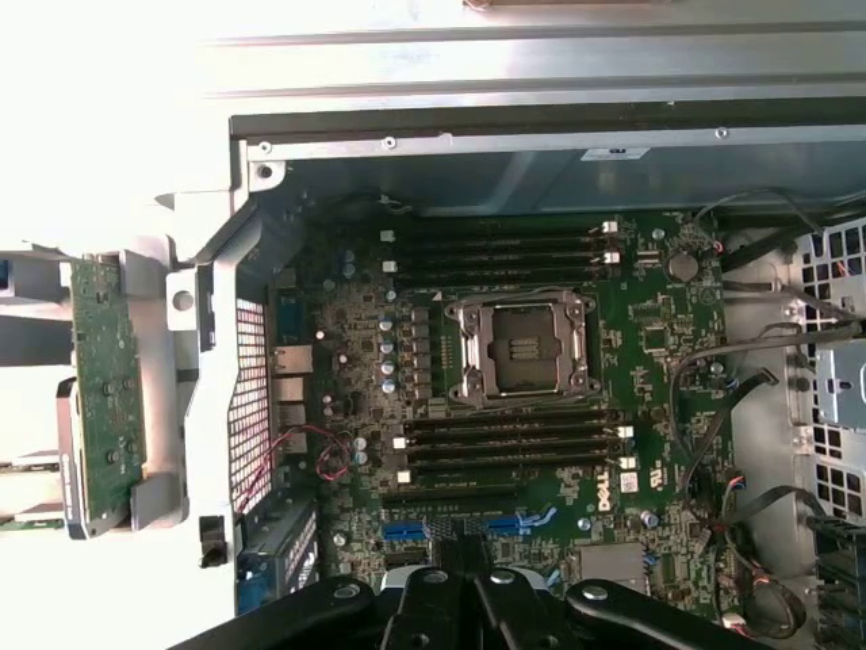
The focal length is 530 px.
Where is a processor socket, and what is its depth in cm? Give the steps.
Pixel: (524, 339)
Opposite edges: (461, 352), (584, 343)
Size in the image = sqrt((584 - 461)^2 + (352 - 343)^2) = 123 px
Actual size ≈ 8.3 cm
Distance from the camera = focal length * actual size / size in the image = 530 * 8.3 / 123 = 35.8 cm
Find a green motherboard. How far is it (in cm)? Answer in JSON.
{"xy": [497, 355], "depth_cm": 35.9}
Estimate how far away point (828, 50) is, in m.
0.40
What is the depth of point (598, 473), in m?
0.36
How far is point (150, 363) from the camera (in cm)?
37.1
